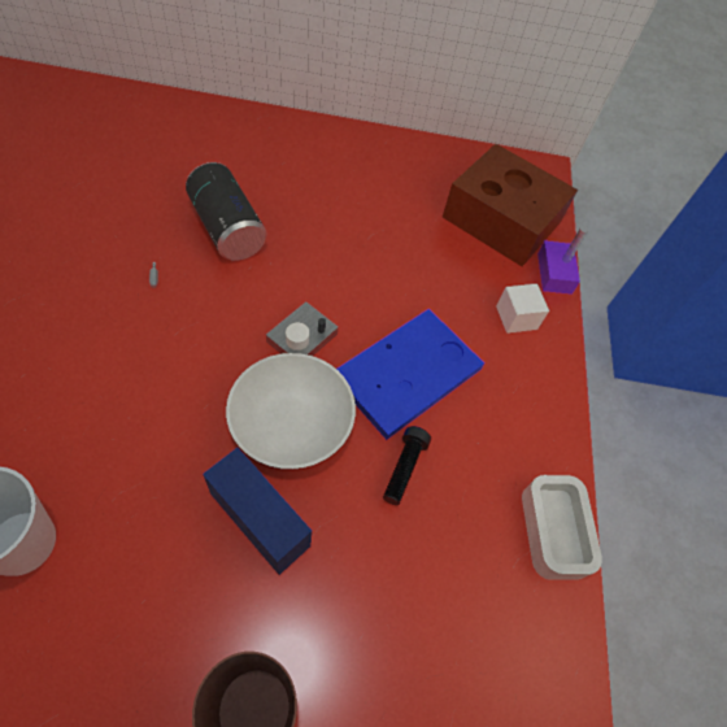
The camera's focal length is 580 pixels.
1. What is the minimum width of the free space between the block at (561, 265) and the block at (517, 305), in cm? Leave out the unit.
3.5
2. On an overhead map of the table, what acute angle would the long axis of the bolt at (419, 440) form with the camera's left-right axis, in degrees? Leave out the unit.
67
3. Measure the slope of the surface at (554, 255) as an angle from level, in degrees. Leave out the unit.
1
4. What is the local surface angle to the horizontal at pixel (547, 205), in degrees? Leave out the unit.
0
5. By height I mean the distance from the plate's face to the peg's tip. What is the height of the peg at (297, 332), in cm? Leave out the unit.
1.7
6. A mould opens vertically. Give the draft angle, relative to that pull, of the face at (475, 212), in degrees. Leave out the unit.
0
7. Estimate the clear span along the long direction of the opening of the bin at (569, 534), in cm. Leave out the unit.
8.2
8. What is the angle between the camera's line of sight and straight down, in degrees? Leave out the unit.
31
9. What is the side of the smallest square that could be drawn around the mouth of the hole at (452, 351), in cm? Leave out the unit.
2.9
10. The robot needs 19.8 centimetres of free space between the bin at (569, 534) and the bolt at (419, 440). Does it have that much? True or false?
false
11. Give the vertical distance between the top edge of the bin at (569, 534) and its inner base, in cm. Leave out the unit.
2.2
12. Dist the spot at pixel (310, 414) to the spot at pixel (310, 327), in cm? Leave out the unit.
11.0
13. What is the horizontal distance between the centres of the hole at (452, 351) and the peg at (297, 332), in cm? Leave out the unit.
18.7
